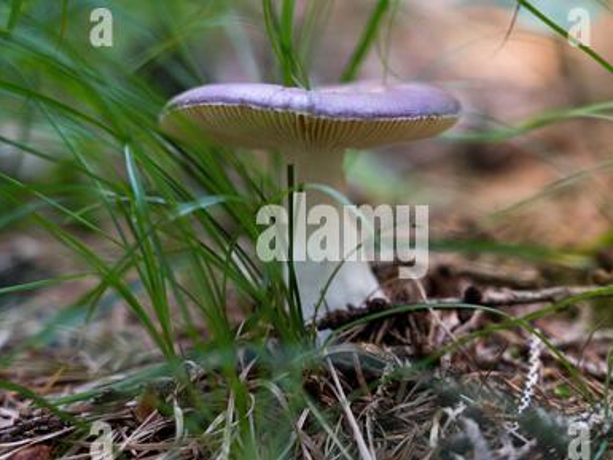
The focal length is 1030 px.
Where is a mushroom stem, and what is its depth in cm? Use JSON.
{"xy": [339, 268], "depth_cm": 29.8}
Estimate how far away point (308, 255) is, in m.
0.31
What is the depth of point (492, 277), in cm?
35.6
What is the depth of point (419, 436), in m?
0.25
